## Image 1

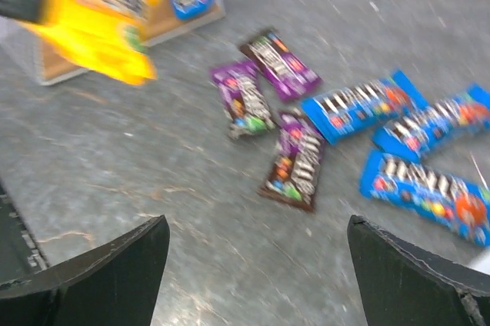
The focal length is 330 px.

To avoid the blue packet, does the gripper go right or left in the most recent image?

left

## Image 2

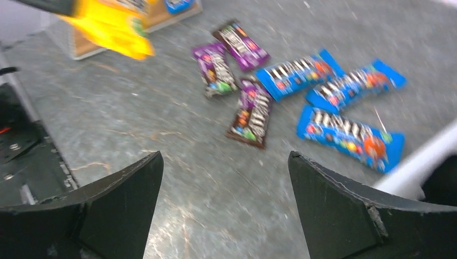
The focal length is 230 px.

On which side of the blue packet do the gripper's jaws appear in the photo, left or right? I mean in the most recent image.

left

